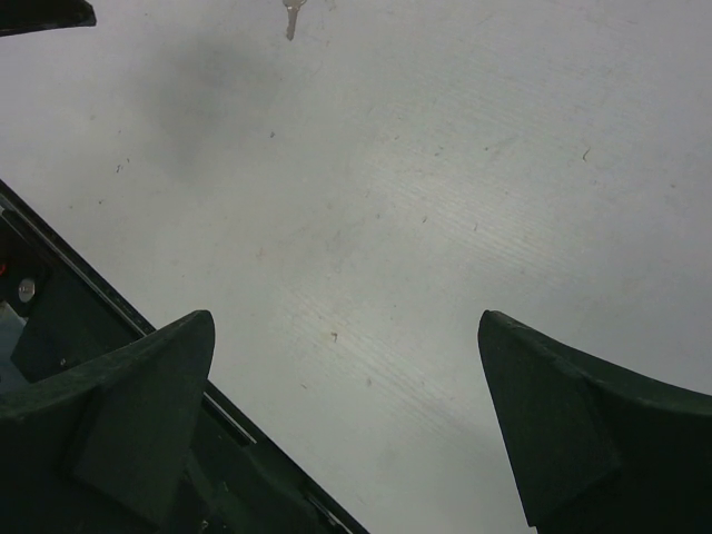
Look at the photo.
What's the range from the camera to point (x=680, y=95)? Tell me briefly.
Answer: Along the camera's viewing axis, point (x=680, y=95) is 274 mm out.
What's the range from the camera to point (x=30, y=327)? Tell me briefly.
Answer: Along the camera's viewing axis, point (x=30, y=327) is 508 mm out.
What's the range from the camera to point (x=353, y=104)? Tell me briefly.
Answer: Along the camera's viewing axis, point (x=353, y=104) is 369 mm out.
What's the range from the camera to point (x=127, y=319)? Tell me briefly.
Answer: Along the camera's viewing axis, point (x=127, y=319) is 452 mm out.
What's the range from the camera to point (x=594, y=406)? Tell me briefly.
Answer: Along the camera's viewing axis, point (x=594, y=406) is 80 mm out.
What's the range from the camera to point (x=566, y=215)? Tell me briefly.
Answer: Along the camera's viewing axis, point (x=566, y=215) is 294 mm out.
